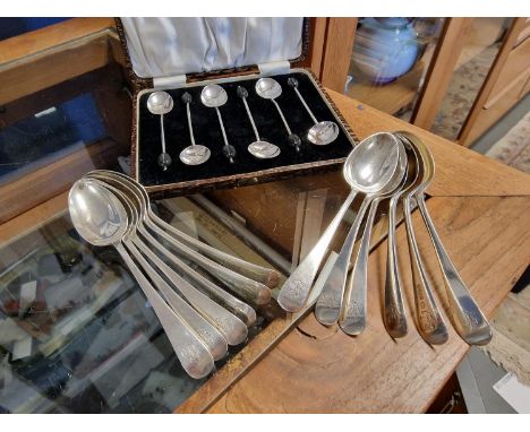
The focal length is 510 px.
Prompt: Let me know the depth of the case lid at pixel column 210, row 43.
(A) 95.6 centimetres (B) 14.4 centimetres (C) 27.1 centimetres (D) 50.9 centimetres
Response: (D)

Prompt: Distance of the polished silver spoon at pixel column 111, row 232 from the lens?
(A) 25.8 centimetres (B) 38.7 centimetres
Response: (B)

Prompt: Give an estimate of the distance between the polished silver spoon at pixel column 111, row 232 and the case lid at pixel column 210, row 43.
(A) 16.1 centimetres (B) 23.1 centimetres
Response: (B)

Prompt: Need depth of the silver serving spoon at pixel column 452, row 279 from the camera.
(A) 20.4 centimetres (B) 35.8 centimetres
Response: (B)

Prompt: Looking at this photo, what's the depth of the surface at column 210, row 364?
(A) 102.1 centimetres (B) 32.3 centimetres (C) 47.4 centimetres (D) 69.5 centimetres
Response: (B)

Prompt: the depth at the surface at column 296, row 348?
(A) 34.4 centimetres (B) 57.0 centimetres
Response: (A)

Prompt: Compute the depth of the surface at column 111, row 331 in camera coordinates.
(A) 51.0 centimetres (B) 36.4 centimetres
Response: (B)

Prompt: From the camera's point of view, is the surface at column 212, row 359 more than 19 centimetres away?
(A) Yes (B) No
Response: (A)

